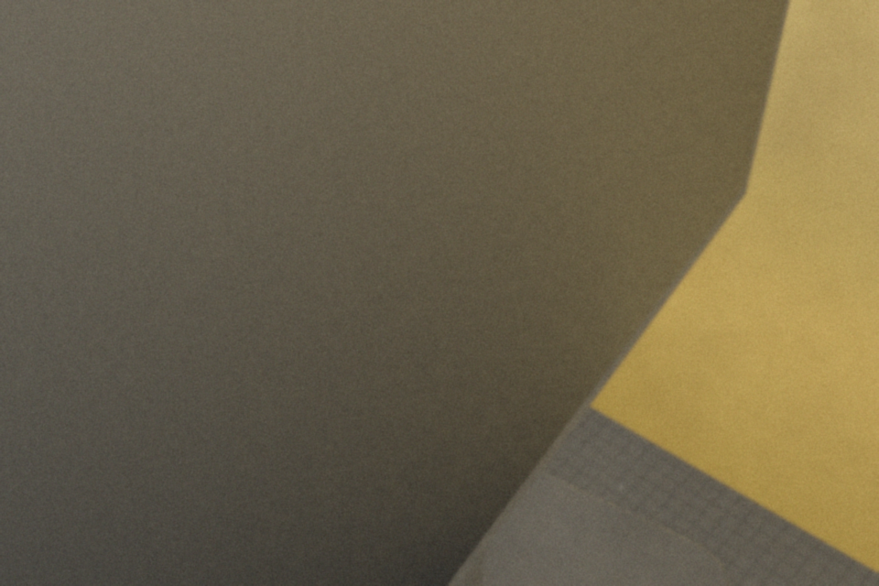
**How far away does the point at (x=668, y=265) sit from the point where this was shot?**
About 644 mm.

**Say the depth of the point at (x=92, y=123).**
About 243 mm.

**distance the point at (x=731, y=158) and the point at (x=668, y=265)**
About 68 mm.

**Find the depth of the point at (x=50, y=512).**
About 276 mm.

